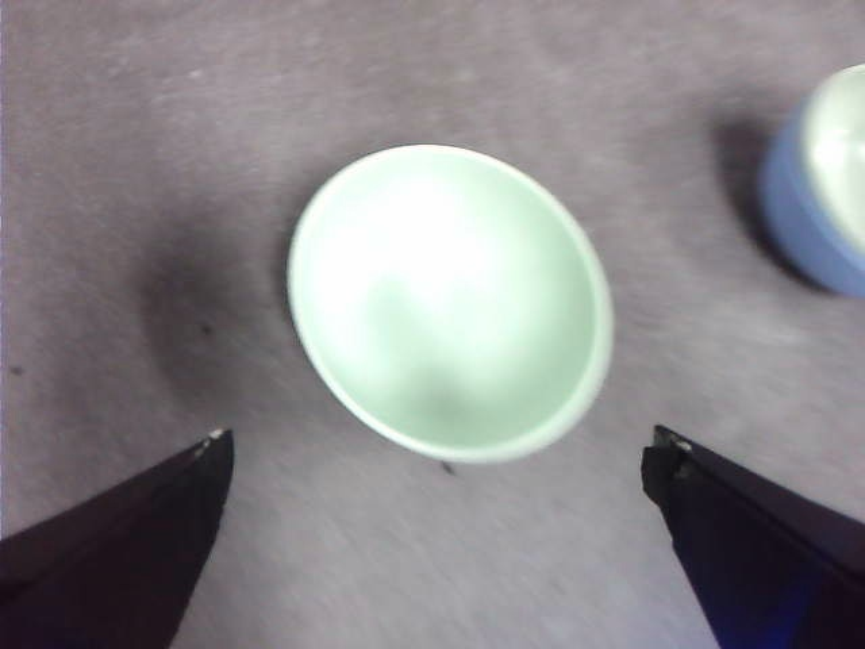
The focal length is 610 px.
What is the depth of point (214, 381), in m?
0.270
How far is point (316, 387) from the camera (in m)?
0.282
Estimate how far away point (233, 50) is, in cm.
32.8
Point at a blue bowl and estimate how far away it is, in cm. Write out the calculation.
Pixel: (800, 218)
Edge pixels: (810, 93), (810, 280)
Size in pixels = 280 - 93 = 187 px
Real size ≈ 11.0 cm
Depth = focal length × real size / size in pixels = 610 × 11.0 / 187 = 35.9 cm
